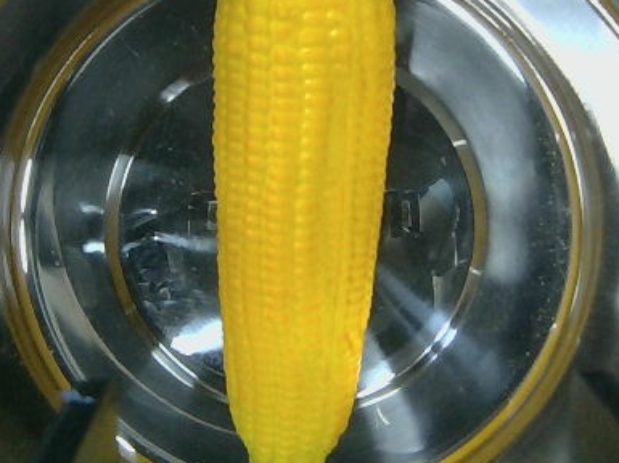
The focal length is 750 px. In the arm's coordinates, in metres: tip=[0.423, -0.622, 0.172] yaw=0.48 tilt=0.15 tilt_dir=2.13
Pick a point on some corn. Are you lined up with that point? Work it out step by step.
Corn: at (303, 45)
Where the gripper would land: (327, 322)
Error right in the picture: about -0.006 m
Error up in the picture: about 0.082 m
Picture right, in the arm's axes = (cos(yaw), sin(yaw)) = (cos(0.48), sin(0.48)) = (0.887, 0.462)
Picture up, in the arm's axes = (-sin(yaw), cos(yaw)) = (-0.462, 0.887)
Move = error right * picture right + error up * picture up = -0.006 * (0.887, 0.462) + 0.082 * (-0.462, 0.887) = (-0.043, 0.070) m
Goal = tip + move = (0.423, -0.622) + (-0.043, 0.070) = (0.380, -0.552) m
Length of the move = sqrt((-0.043)^2 + 0.070^2) = 0.082 m
Lined up (within 0.02 m)? 0.082 >= 0.02, so no
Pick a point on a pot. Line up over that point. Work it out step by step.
Pot: at (2, 227)
Where the gripper would land: (327, 322)
Error right in the picture: about -0.114 m
Error up in the picture: about 0.029 m
Picture right, in the arm's axes = (cos(yaw), sin(yaw)) = (cos(0.48), sin(0.48)) = (0.887, 0.462)
Picture up, in the arm's axes = (-sin(yaw), cos(yaw)) = (-0.462, 0.887)
Move = error right * picture right + error up * picture up = -0.114 * (0.887, 0.462) + 0.029 * (-0.462, 0.887) = (-0.115, -0.027) m
Goal = tip + move = (0.423, -0.622) + (-0.115, -0.027) = (0.308, -0.649) m
Length of the move = sqrt((-0.115)^2 + (-0.027)^2) = 0.118 m
Lined up already (within 0.02 m)? 0.118 >= 0.02, so no
